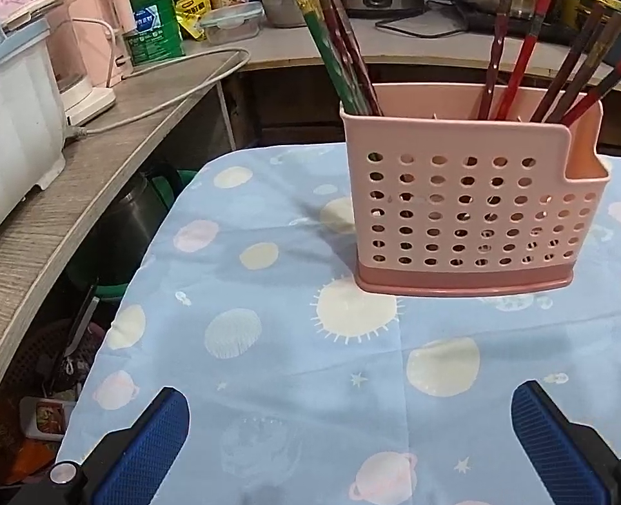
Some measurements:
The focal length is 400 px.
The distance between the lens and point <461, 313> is twenty-eight centimetres.
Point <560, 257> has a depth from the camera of twenty-six centimetres.
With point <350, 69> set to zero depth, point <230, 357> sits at five centimetres.
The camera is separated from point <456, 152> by twenty-one centimetres.
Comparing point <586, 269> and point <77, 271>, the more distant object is point <77, 271>.
